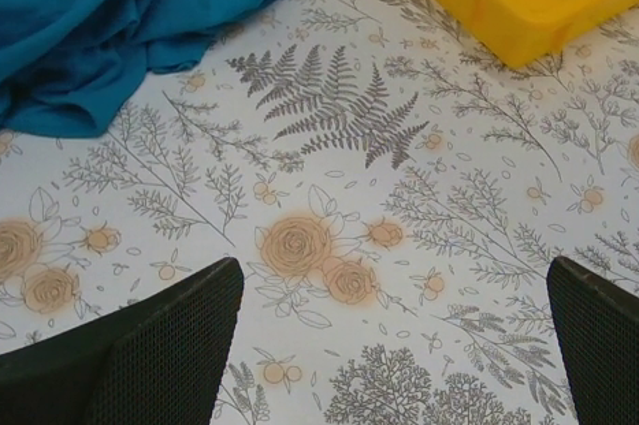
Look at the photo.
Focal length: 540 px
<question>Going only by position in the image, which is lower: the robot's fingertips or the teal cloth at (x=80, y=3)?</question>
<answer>the robot's fingertips</answer>
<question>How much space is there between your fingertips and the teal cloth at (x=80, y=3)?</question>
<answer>11.9 inches</answer>
